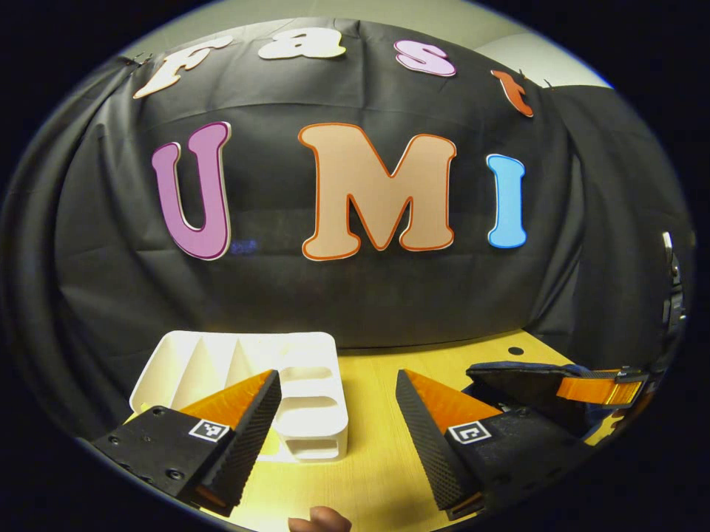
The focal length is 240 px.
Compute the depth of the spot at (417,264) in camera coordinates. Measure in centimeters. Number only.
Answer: 48.2
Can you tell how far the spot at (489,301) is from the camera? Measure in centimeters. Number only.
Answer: 55.8
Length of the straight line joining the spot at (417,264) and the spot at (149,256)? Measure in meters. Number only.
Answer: 0.602
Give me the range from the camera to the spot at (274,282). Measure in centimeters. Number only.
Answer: 44.2
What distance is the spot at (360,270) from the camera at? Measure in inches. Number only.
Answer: 18.1
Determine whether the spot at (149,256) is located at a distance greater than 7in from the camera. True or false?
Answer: true
